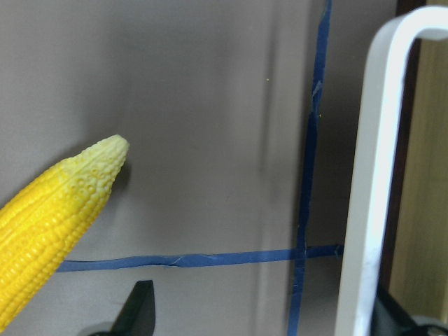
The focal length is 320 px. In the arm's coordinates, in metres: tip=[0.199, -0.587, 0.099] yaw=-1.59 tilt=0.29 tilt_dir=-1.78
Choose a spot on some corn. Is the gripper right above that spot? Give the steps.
Corn: pixel (45, 220)
Going straight down, the gripper lands at: (203, 221)
Offset right in the picture ≈ -0.102 m
Offset up in the picture ≈ 0.025 m
Picture right, in the arm's axes = (cos(yaw), sin(yaw)) = (cos(-1.59), sin(-1.59)) = (-0.019, -1.000)
Picture up, in the arm's axes = (-sin(yaw), cos(yaw)) = (1.000, -0.019)
Move = offset right × picture right + offset up × picture up = -0.102 × (-0.019, -1.000) + 0.025 × (1.000, -0.019) = (0.027, 0.102) m
Goal = tip + move = (0.199, -0.587) + (0.027, 0.102) = (0.226, -0.485) m
Distance to move = √(0.027² + 0.102²) = 0.106 m
Lined up (within 0.02 m)? 0.106 ≥ 0.02, so no
